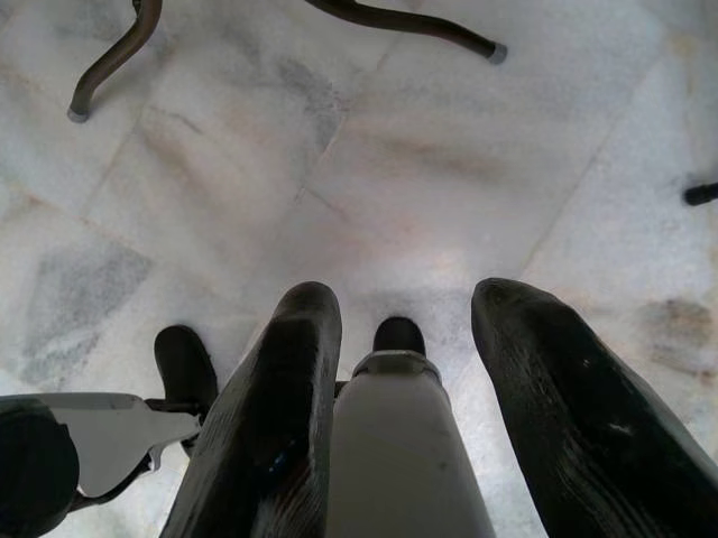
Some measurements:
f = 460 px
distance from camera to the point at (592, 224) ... 626 millimetres.
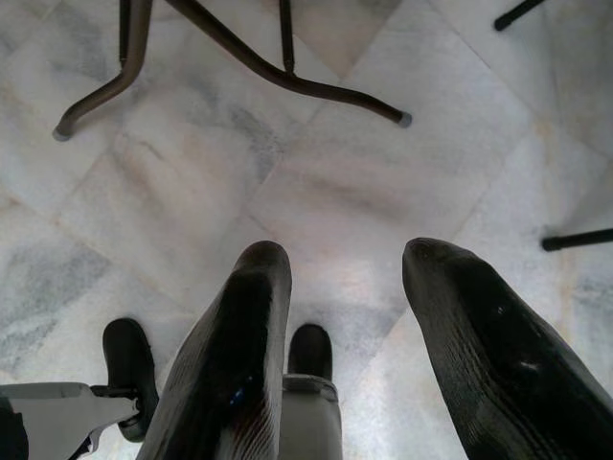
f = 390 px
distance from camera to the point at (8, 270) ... 684 millimetres.
